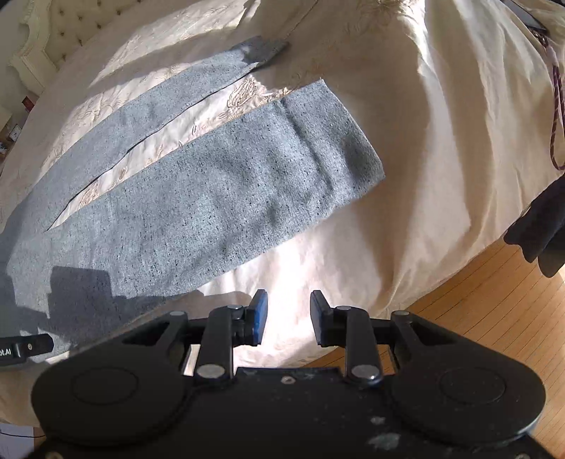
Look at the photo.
The scene depth at the spot at (398,49) is one hundred eighty-eight millimetres.
Going straight from the spot at (468,114) to the spot at (345,59) covers one hundred forty-three millimetres.
The spot at (212,255) is at a depth of two hundred twenty-three millimetres.
